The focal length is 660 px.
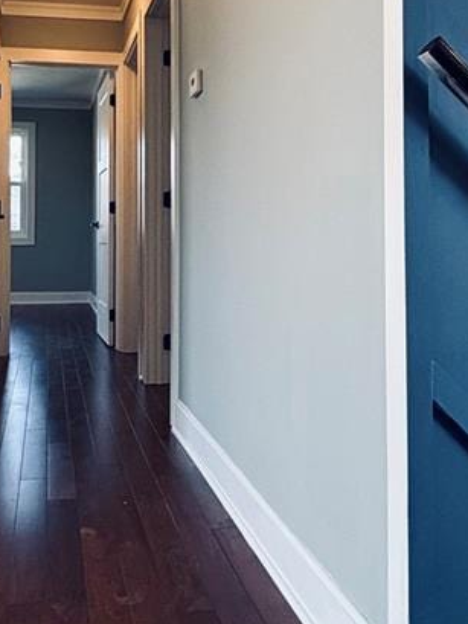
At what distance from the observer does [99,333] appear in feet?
18.1

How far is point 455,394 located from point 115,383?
2.85 metres

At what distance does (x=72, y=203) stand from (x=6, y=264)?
3.32 m

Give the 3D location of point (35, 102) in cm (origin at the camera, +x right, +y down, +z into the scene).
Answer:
(-235, -248, 735)

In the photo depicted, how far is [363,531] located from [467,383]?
340 millimetres

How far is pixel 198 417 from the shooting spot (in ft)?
8.28

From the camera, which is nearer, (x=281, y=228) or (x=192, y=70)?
(x=281, y=228)

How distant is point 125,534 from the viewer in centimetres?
189

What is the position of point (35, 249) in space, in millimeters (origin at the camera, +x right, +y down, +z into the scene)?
(-2371, -744, 7610)

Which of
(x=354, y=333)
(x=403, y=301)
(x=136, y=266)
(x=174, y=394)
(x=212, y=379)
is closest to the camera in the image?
(x=403, y=301)

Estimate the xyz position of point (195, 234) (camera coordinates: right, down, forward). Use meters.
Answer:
(-0.15, -0.31, 2.54)

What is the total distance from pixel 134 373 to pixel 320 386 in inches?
109

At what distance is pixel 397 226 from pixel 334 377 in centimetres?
40

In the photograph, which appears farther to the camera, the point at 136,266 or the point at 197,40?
the point at 136,266

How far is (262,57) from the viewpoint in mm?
1702

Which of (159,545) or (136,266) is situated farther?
(136,266)

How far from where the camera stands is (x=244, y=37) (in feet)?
6.08

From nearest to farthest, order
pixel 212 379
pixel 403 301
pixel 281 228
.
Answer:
pixel 403 301 < pixel 281 228 < pixel 212 379

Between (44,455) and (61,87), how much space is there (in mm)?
5263

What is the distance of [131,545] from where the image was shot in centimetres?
183

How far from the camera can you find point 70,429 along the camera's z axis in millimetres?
2859

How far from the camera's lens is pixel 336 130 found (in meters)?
1.29

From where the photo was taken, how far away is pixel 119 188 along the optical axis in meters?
4.55
